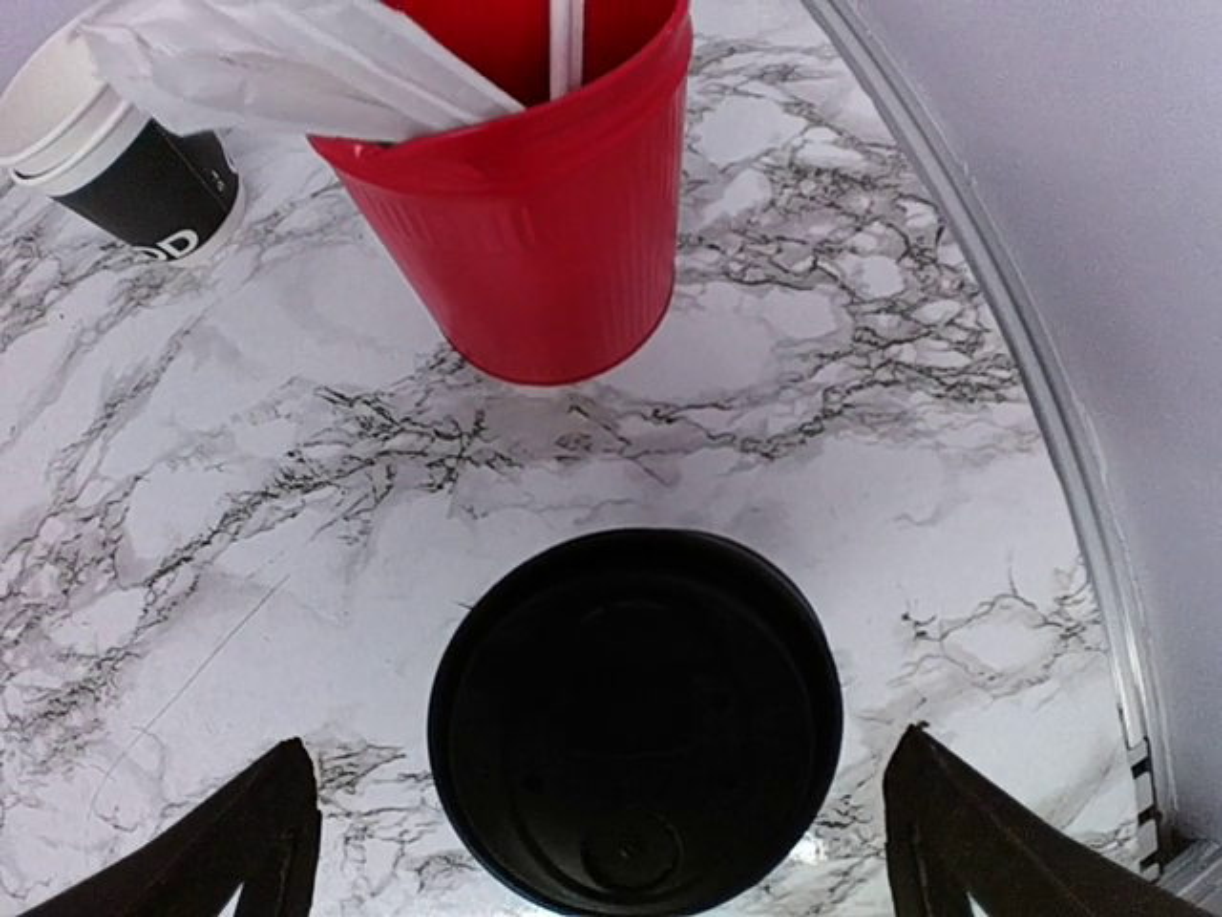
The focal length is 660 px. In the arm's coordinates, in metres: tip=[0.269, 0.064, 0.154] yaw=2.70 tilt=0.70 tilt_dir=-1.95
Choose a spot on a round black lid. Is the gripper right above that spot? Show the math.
Round black lid: at (638, 717)
Where the gripper would land: (608, 753)
Error right in the picture ≈ 0.006 m
Error up in the picture ≈ 0.007 m
Picture right, in the arm's axes = (cos(yaw), sin(yaw)) = (cos(2.70), sin(2.70)) = (-0.904, 0.427)
Picture up, in the arm's axes = (-sin(yaw), cos(yaw)) = (-0.427, -0.904)
Move = error right × picture right + error up × picture up = 0.006 × (-0.904, 0.427) + 0.007 × (-0.427, -0.904) = (-0.008, -0.004) m
New position = tip + move = (0.269, 0.064) + (-0.008, -0.004) = (0.261, 0.060) m
Distance to move = √((-0.008)² + (-0.004)²) = 0.009 m
Lined up (within 0.02 m)? 0.009 < 0.02, so yes
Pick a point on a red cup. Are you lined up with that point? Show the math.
Red cup: at (527, 224)
Where the gripper would land: (608, 753)
Error right in the picture ≈ -0.017 m
Error up in the picture ≈ 0.117 m
Picture right, in the arm's axes = (cos(yaw), sin(yaw)) = (cos(2.70), sin(2.70)) = (-0.904, 0.427)
Picture up, in the arm's axes = (-sin(yaw), cos(yaw)) = (-0.427, -0.904)
Move = error right × picture right + error up × picture up = -0.017 × (-0.904, 0.427) + 0.117 × (-0.427, -0.904) = (-0.035, -0.113) m
New position = tip + move = (0.269, 0.064) + (-0.035, -0.113) = (0.234, -0.049) m
Distance to move = √((-0.035)² + (-0.113)²) = 0.118 m
Lined up (within 0.02 m)? 0.118 ≥ 0.02, so no
